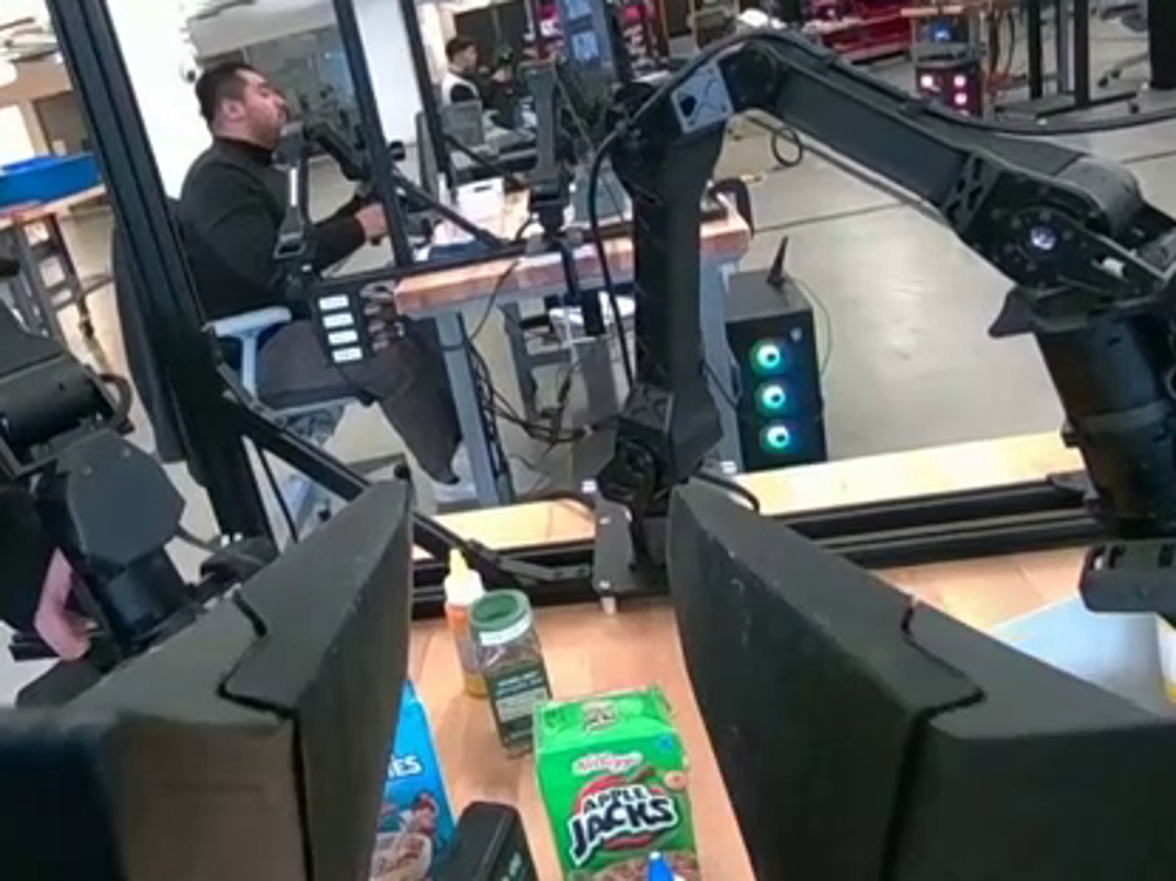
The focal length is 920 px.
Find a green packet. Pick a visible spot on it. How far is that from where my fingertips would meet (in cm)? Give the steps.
Where the fingertips would meet: pixel (553, 525), depth ≈ 10.9 cm
Green packet: pixel (610, 743), depth ≈ 46.7 cm
Ahead = object depth − fingertip depth = 46.7 − 10.9 = 35.8 cm
Right of the fingertips ≈ 6.4 cm
Down from the fingertips ≈ 17.2 cm
Distance = √(ahead² + right² + down²) = √(35.8² + 6.4² + 17.2²) = 40.2 cm
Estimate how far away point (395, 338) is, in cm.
224.5
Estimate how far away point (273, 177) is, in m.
2.441
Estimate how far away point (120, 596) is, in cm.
38.4
